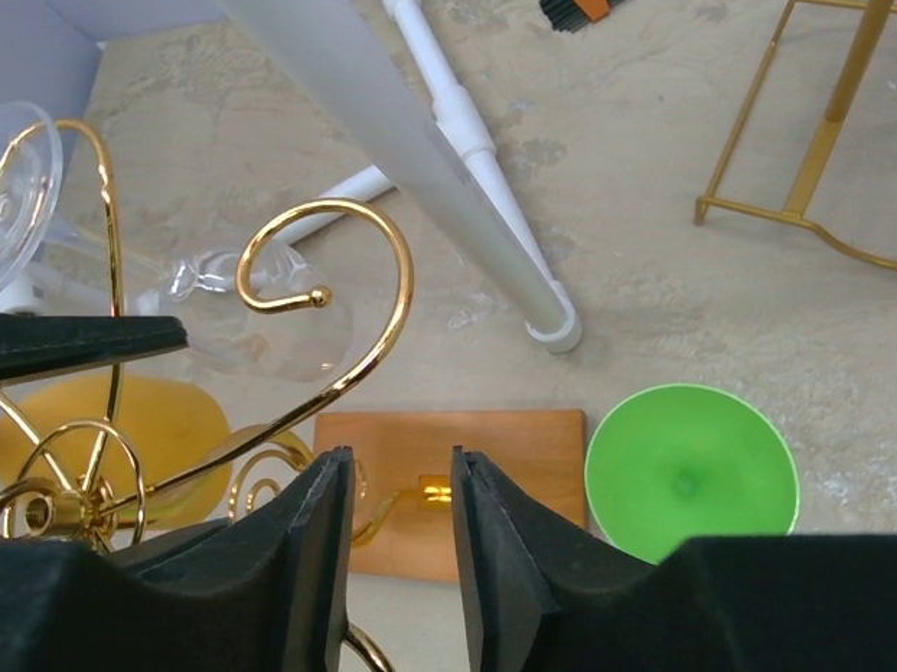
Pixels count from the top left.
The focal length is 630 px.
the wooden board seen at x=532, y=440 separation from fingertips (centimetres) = 30.5
